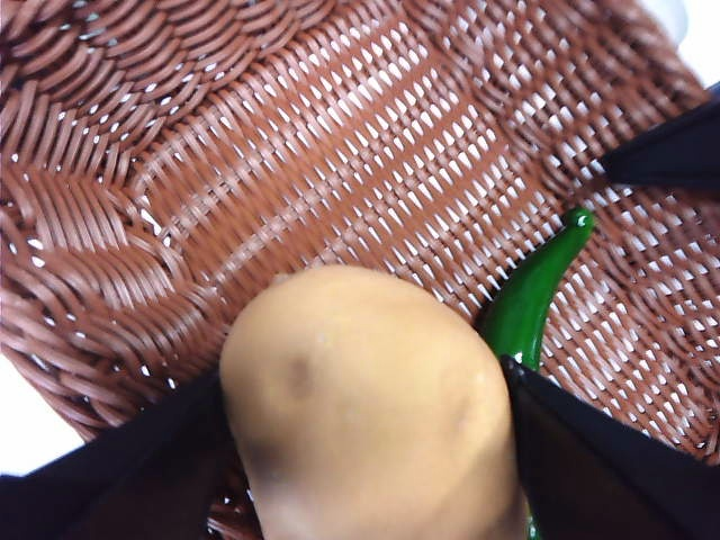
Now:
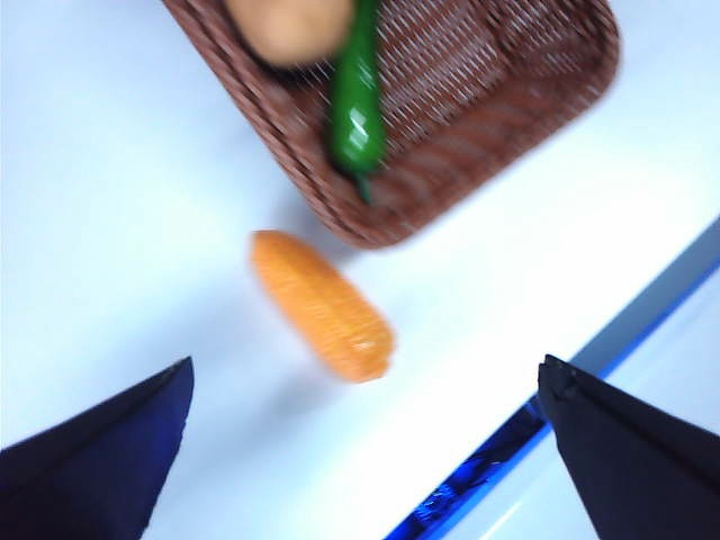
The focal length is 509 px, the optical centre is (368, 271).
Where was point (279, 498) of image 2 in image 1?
out of view
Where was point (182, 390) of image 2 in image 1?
on the gripper
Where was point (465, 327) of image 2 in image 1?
out of view
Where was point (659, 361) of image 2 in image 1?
out of view
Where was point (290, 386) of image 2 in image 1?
out of view
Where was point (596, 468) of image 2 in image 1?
on the gripper
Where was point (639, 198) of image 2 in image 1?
out of view
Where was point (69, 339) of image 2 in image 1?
out of view
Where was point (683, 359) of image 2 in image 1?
out of view
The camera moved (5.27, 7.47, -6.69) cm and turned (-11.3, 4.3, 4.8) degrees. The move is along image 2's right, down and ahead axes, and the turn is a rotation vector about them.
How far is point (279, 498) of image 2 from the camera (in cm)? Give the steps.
In image 1: out of view, so can't triangulate
Estimated depth ≈ 33.4 cm
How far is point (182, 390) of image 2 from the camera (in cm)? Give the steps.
In image 1: it moves with the camera, so can't triangulate
Estimated depth ≈ 10.3 cm
